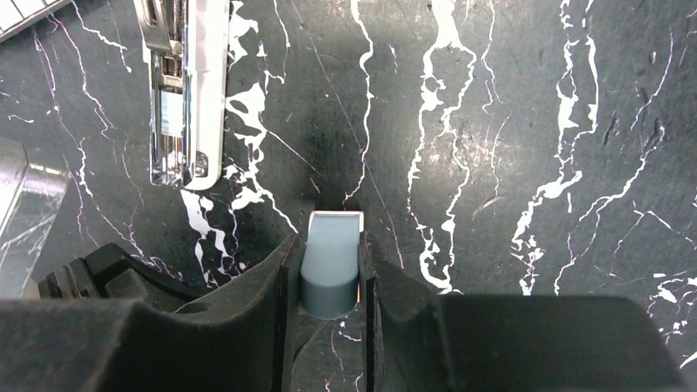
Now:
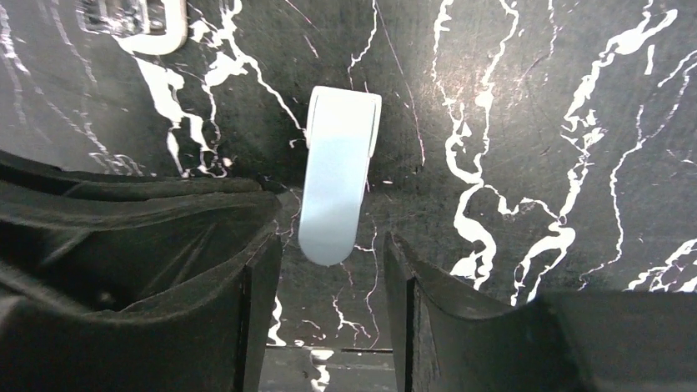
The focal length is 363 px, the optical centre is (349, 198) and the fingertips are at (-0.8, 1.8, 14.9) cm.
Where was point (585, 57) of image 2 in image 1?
[522, 199]
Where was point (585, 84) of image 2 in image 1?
[524, 217]
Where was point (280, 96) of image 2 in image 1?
[289, 218]
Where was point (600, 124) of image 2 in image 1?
[540, 246]
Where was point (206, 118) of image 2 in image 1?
[228, 232]
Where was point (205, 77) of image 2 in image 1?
[231, 203]
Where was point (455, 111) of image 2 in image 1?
[426, 234]
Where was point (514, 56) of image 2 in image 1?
[469, 197]
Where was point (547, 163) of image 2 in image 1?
[502, 273]
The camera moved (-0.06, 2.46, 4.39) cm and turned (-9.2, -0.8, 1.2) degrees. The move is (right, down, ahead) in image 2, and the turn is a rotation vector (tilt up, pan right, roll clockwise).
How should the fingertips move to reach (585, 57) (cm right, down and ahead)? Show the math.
In image 1: (522, 199)
Lens distortion: small
Without the rotation = (522, 199) rotated by (9.2, 0.8, -1.2) degrees = (530, 136)
Disparity in y = 136 − 57 = 79 px
Pixels from centre = 136 − 198 = -62 px
Depth = (focal length × move down − pixels from centre × move ahead) / disparity = (363 × 2.46 − (-62) × 4.39) / 79 = (892.98 − (-272.18)) / 79 = 1165.16 / 79 = 14.7 cm
Right of the camera ≈ 9.7 cm
Down from the camera ≈ -5.8 cm
Offset = (right, down, depth) − fingertips = (9.7, -5.8, 14.7) − (-0.8, 1.8, 14.9) = (10.5, -7.6, -0.2) cm
Would closing now pinch that exact spot? no
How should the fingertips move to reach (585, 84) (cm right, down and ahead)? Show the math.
In image 1: (524, 217)
Lens distortion: small
Without the rotation = (524, 217) rotated by (9.2, 0.8, -1.2) degrees = (531, 155)
Disparity in y = 155 − 84 = 71 px
Pixels from centre = 155 − 198 = -43 px
Depth = (focal length × move down − pixels from centre × move ahead) / disparity = (363 × 2.46 − (-43) × 4.39) / 71 = (892.98 − (-188.77)) / 71 = 1081.75 / 71 = 15.2 cm
Right of the camera = (x − centre x) × depth / focal length = (585 − 349) × 15.2 / 363 = 9.9 cm
Down from the camera = (y − centre y) × depth / focal length = (84 − 198) × 15.2 / 363 = -4.8 cm
Offset = (right, down, depth) − fingertips = (9.9, -4.8, 15.2) − (-0.8, 1.8, 14.9) = (10.7, -6.6, 0.3) cm
Would closing now pinch that exact spot? no
